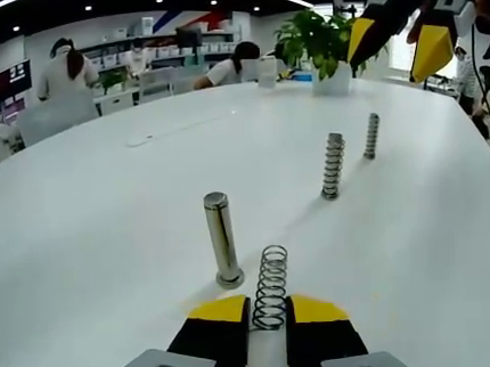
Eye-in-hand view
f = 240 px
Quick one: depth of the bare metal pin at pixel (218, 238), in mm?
Approx. 115 mm

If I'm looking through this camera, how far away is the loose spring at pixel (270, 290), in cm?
Approx. 12.8 cm

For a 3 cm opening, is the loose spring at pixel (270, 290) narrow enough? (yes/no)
Yes

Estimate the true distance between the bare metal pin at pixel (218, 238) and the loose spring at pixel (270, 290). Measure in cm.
Approx. 4.4 cm

